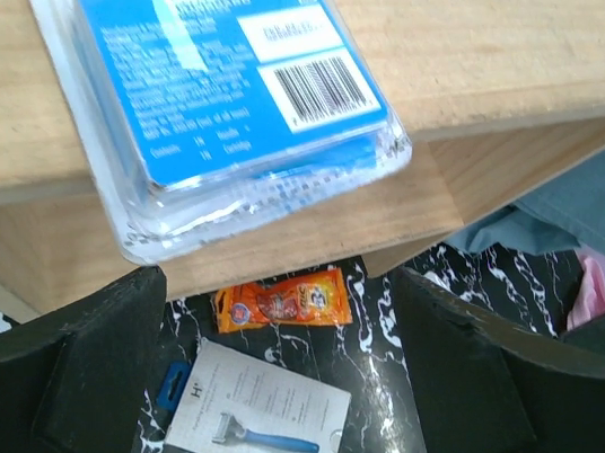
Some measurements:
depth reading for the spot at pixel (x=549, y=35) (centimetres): 23
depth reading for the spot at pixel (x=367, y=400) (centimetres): 57
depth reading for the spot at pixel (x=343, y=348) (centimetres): 58
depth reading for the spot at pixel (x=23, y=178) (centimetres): 12
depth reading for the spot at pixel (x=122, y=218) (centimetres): 12
